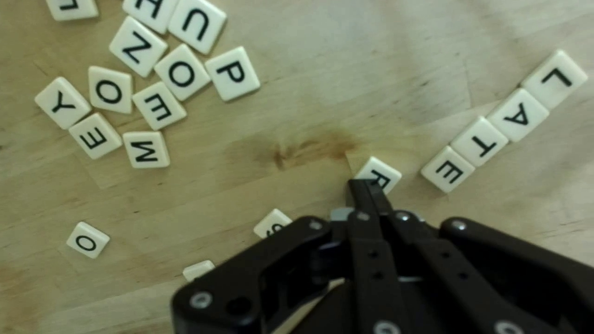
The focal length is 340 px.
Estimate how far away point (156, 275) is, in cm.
21.1
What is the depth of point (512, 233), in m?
0.18
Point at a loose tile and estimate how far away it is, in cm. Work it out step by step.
Location: (178, 74)
Edge pixels: (167, 85), (199, 60)
Span in pixels = sqrt((199 - 167)^2 + (85 - 60)^2) = 41 px
True span ≈ 1.9 cm
Distance = focal length * true span / span in pixels = 340 * 1.9 / 41 = 15.8 cm
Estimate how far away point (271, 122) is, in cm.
16.2
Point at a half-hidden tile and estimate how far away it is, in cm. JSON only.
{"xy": [269, 222], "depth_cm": 18.4}
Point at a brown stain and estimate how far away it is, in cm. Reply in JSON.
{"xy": [320, 146], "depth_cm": 16.6}
